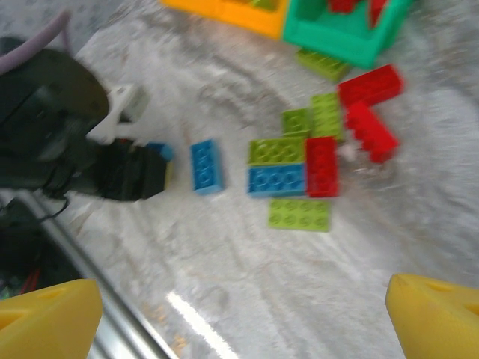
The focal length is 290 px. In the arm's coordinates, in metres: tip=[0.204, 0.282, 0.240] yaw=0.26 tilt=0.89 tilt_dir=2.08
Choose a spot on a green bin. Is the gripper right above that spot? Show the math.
Green bin: pixel (337, 34)
Where the gripper would land: (310, 301)
Gap right in the image ~ 0.068 m
Gap up in the image ~ 0.281 m
Image right, in the arm's axes = (cos(yaw), sin(yaw)) = (cos(0.26), sin(0.26)) = (0.966, 0.257)
Image up, in the arm's axes = (-sin(yaw), cos(yaw)) = (-0.257, 0.966)
Move = gap right * image right + gap up * image up = 0.068 * (0.966, 0.257) + 0.281 * (-0.257, 0.966) = (-0.007, 0.289) m
New position = tip + move = (0.204, 0.282) + (-0.007, 0.289) = (0.197, 0.571) m
Distance to move = sqrt((-0.007)**2 + 0.289**2) = 0.289 m
Lined up (within 0.02 m)? 0.289 >= 0.02, so no
